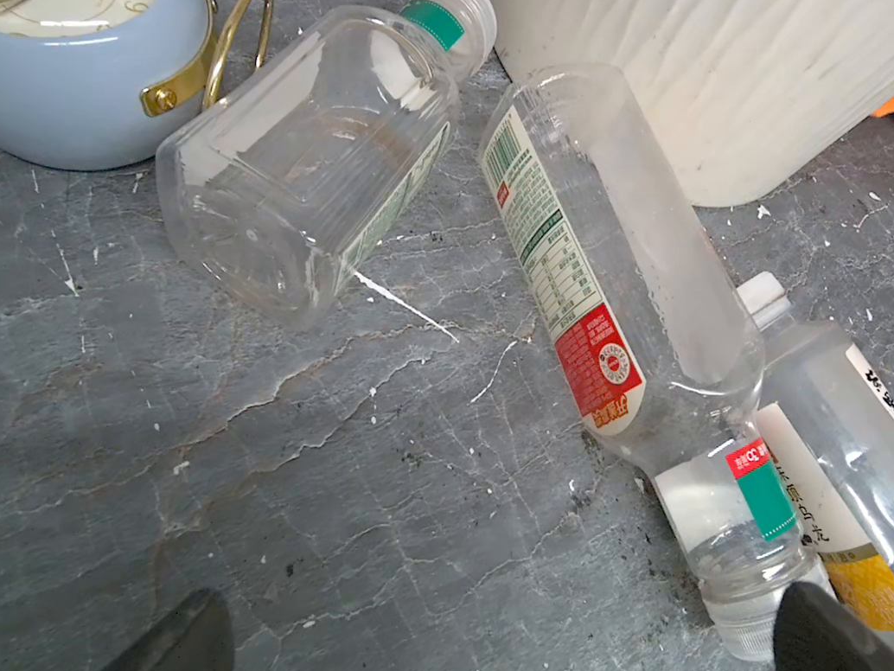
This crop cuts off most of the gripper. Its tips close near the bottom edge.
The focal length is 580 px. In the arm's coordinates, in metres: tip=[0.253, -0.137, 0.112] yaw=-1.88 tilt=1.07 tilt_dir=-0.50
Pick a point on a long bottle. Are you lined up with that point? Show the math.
Long bottle: pixel (291, 174)
Spot straight below the gripper: (391, 662)
Gap right in the picture ≈ -0.053 m
Gap up in the picture ≈ 0.112 m
Picture right, in the arm's axes = (cos(yaw), sin(yaw)) = (cos(-1.88), sin(-1.88)) = (-0.304, -0.953)
Picture up, in the arm's axes = (-sin(yaw), cos(yaw)) = (0.953, -0.304)
Move = gap right * picture right + gap up * picture up = -0.053 * (-0.304, -0.953) + 0.112 * (0.953, -0.304) = (0.123, 0.016) m
New position = tip + move = (0.253, -0.137) + (0.123, 0.016) = (0.376, -0.121) m
Length of the move = sqrt(0.123^2 + 0.016^2) = 0.124 m
Lined up (within 0.02 m)? 0.124 >= 0.02, so no
